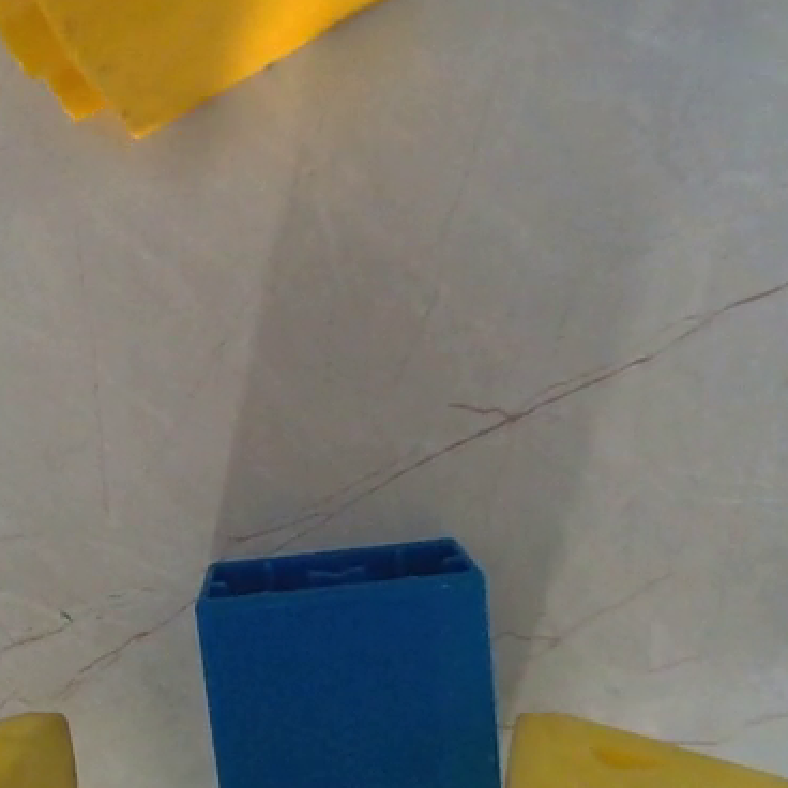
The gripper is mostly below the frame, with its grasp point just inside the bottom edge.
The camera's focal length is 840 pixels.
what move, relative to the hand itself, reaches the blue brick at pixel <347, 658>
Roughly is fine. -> 1 centimeter right, 1 centimeter up and 0 centimeters forward
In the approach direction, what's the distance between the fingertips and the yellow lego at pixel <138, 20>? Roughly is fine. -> approximately 1 centimeter
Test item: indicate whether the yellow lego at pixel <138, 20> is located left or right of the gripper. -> left
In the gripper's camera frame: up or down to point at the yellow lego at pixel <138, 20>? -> up
